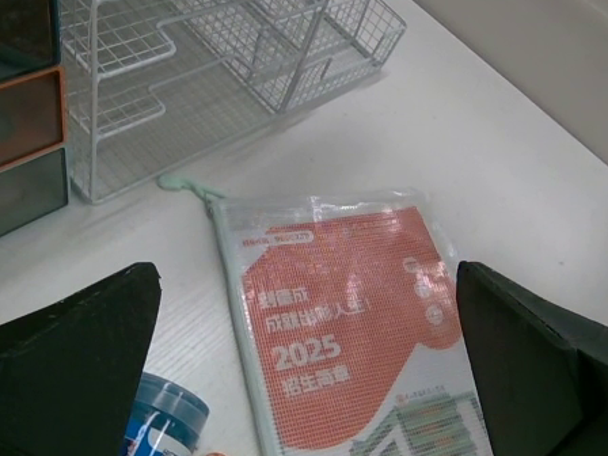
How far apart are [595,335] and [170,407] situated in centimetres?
29.1

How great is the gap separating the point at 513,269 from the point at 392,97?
25.3 centimetres

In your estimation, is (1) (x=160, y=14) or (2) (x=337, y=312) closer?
(2) (x=337, y=312)

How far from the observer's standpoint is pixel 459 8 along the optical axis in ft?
2.447

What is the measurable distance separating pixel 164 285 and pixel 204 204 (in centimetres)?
8.8

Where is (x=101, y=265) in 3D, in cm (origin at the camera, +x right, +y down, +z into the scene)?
(-16.0, 2.9, 42.6)

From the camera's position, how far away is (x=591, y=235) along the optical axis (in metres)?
0.623

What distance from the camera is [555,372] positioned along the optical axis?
0.272ft

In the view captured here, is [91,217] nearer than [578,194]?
Yes

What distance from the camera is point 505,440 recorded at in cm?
10.8

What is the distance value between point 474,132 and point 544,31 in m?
0.174

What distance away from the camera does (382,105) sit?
0.636 metres

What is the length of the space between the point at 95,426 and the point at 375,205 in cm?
45.3

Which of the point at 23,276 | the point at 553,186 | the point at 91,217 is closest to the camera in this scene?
the point at 23,276

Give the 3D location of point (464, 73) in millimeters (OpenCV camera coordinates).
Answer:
(224, -215, 726)

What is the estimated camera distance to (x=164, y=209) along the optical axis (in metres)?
0.471

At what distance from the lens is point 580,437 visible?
0.248ft

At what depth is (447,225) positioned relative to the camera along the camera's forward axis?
22.07 inches

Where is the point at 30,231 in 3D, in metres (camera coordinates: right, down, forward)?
(-0.215, 0.002, 0.423)

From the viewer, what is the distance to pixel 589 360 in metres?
0.076

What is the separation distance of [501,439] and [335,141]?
1.606 ft

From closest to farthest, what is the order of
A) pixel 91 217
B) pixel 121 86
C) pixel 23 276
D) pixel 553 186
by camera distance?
pixel 23 276
pixel 91 217
pixel 121 86
pixel 553 186

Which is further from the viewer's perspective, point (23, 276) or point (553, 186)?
point (553, 186)
